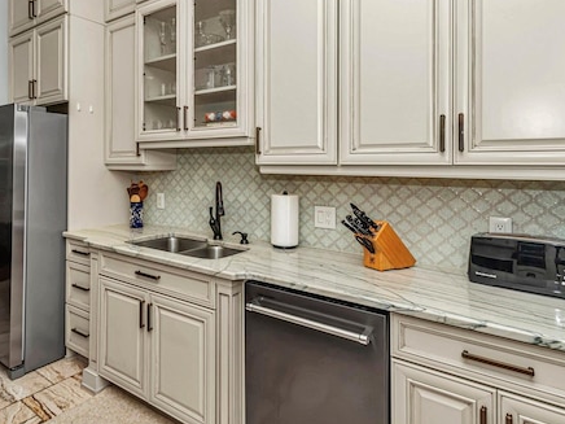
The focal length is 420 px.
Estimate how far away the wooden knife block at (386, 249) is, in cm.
181.9
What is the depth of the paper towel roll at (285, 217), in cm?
220.9
